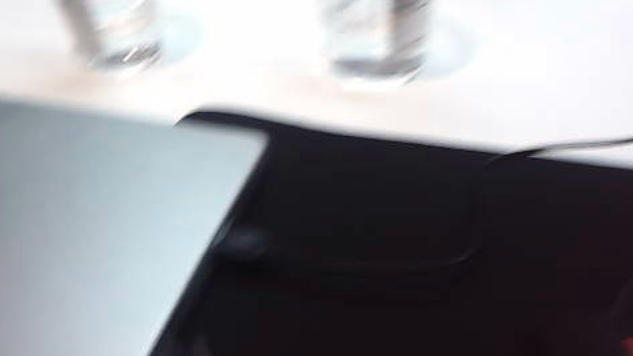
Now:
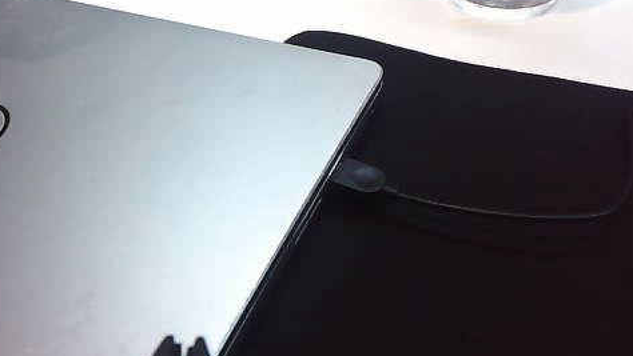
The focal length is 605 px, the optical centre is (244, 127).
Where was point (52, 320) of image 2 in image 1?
out of view
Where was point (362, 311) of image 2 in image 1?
out of view
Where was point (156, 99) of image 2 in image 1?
[54, 183]
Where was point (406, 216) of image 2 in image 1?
[290, 275]
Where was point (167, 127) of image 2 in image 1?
[64, 209]
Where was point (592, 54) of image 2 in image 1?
[450, 115]
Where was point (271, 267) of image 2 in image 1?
[162, 336]
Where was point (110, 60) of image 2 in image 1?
[9, 148]
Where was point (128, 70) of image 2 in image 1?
[28, 156]
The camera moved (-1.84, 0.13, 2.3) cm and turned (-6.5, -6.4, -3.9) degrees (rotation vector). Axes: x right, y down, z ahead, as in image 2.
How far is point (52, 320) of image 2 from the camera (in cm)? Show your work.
In image 1: out of view, so can't triangulate
Estimated depth ≈ 19.7 cm
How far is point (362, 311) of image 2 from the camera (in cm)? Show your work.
In image 1: out of view, so can't triangulate
Estimated depth ≈ 20.9 cm
